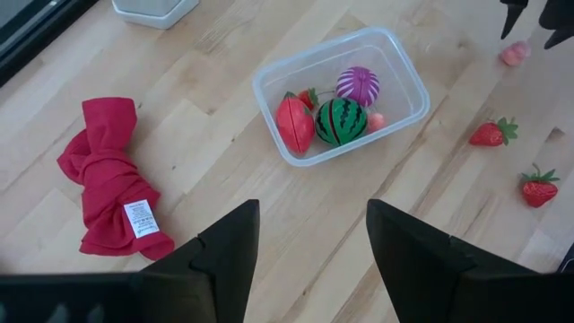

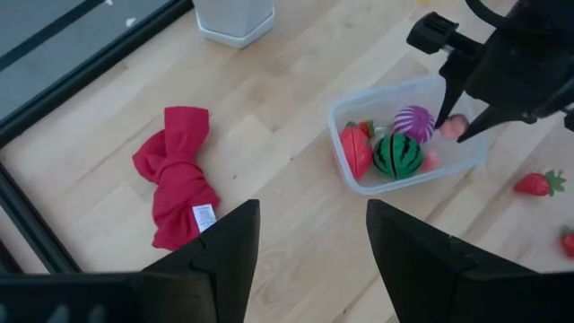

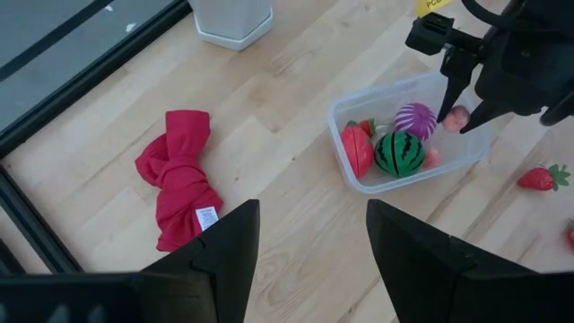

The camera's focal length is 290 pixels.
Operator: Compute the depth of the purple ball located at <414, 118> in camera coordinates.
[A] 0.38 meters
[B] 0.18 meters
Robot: [A] 0.38 meters
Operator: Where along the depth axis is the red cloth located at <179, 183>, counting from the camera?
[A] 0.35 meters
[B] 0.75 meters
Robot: [A] 0.35 meters
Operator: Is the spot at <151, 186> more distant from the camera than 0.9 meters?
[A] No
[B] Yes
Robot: [A] No
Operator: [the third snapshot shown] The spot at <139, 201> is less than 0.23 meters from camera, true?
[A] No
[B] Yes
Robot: [A] No
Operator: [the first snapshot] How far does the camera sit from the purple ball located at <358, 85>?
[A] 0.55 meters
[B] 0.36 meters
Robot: [B] 0.36 meters
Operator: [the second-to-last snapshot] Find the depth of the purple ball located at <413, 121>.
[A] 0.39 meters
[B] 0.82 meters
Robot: [A] 0.39 meters
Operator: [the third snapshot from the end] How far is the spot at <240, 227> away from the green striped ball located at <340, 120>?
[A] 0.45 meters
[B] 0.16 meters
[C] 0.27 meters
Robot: [C] 0.27 meters
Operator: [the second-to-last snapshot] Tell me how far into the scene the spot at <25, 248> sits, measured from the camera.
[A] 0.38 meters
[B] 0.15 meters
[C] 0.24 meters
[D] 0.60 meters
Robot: [A] 0.38 meters
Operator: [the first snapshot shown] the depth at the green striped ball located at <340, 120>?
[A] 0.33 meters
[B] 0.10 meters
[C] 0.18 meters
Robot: [A] 0.33 meters
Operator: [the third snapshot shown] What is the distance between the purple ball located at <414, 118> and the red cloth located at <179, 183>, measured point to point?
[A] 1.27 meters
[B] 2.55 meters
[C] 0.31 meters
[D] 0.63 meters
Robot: [C] 0.31 meters
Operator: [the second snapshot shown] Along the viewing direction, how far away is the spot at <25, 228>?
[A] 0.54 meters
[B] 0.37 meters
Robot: [B] 0.37 meters
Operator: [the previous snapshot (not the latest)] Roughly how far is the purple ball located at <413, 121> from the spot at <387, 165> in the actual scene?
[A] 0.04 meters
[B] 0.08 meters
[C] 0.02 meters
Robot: [B] 0.08 meters
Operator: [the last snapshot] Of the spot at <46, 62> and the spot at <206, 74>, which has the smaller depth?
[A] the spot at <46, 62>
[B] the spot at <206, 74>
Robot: [B] the spot at <206, 74>
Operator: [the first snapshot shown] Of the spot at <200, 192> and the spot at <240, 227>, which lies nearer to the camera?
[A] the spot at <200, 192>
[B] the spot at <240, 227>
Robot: [B] the spot at <240, 227>
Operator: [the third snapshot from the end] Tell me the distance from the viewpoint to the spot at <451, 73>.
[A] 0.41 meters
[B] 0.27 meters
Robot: [A] 0.41 meters
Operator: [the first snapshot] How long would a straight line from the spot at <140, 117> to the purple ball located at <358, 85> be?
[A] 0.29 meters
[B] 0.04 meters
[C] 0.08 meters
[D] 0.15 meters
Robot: [A] 0.29 meters
